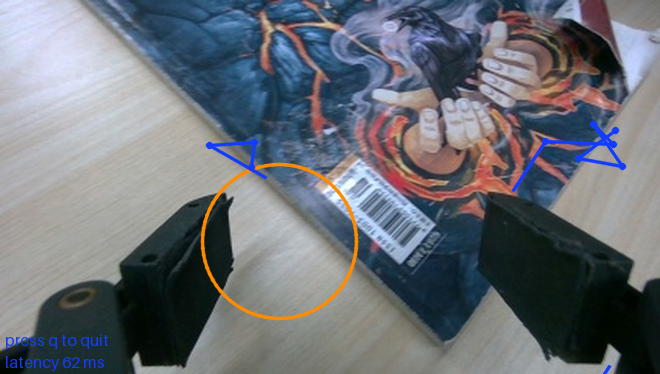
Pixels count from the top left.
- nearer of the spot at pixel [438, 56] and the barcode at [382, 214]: The barcode at [382, 214].
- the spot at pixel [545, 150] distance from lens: 14.0 centimeters.
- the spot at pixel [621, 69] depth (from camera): 16.2 centimeters.
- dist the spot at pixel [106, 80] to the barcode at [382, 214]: 13.1 centimeters.
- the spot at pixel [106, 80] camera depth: 14.5 centimeters.
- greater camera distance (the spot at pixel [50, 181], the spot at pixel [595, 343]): The spot at pixel [50, 181].
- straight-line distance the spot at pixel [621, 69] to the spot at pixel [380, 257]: 15.5 centimeters.
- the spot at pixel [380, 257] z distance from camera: 11.4 centimeters.
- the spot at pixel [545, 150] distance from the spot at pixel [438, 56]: 6.2 centimeters.
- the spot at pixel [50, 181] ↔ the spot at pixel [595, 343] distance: 16.6 centimeters.
